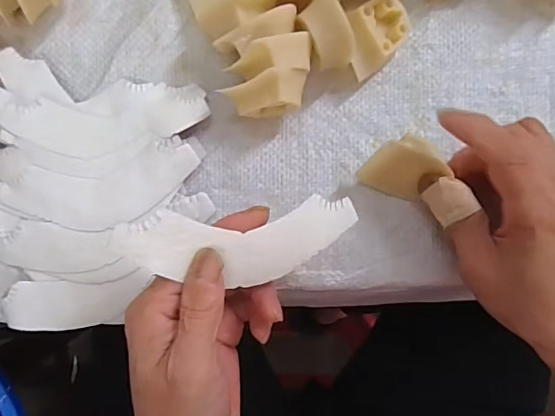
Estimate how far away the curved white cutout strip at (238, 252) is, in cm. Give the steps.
Edges: (114, 246), (356, 222)
True size ≈ 11.4 cm
Size in pixels = √((356 - 114)² + (246 - 222)²) = 243 px
Focal length ≈ 470 px
Distance from the camera = focal length · true size / size in pixels = 470 · 11.4 / 243 = 22.0 cm
